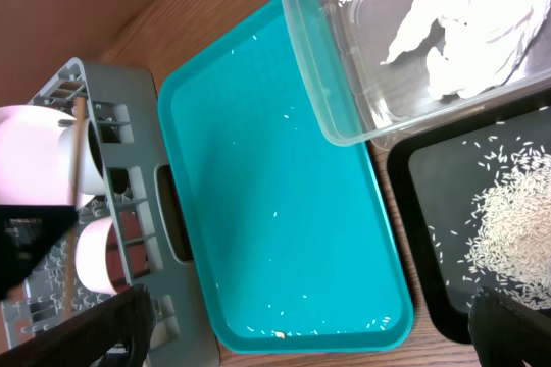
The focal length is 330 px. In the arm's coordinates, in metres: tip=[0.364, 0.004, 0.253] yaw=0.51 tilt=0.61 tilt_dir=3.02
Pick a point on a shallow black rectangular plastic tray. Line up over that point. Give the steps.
Shallow black rectangular plastic tray: at (437, 174)
Where the gripper would land: (442, 198)
Error right in the picture: about -0.006 m
Error up in the picture: about 0.024 m
Picture right, in the arm's axes = (cos(yaw), sin(yaw)) = (cos(0.51), sin(0.51)) = (0.873, 0.488)
Picture up, in the arm's axes = (-sin(yaw), cos(yaw)) = (-0.488, 0.873)
Move = error right * picture right + error up * picture up = -0.006 * (0.873, 0.488) + 0.024 * (-0.488, 0.873) = (-0.017, 0.018) m
New position = tip + move = (0.364, 0.004) + (-0.017, 0.018) = (0.347, 0.022) m
Distance to move = sqrt((-0.017)^2 + 0.018^2) = 0.025 m
Lined up already (within 0.02 m)? 0.025 >= 0.02, so no
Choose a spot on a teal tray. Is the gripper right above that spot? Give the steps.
Teal tray: at (296, 256)
Where the gripper would land: (442, 198)
Error right in the picture: about -0.168 m
Error up in the picture: about -0.084 m
Picture right, in the arm's axes = (cos(yaw), sin(yaw)) = (cos(0.51), sin(0.51)) = (0.873, 0.488)
Picture up, in the arm's axes = (-sin(yaw), cos(yaw)) = (-0.488, 0.873)
Move = error right * picture right + error up * picture up = -0.168 * (0.873, 0.488) + (-0.084) * (-0.488, 0.873) = (-0.106, -0.155) m
New position = tip + move = (0.364, 0.004) + (-0.106, -0.155) = (0.258, -0.151) m
Distance to move = sqrt((-0.106)^2 + (-0.155)^2) = 0.188 m
Lined up (within 0.02 m)? 0.188 >= 0.02, so no
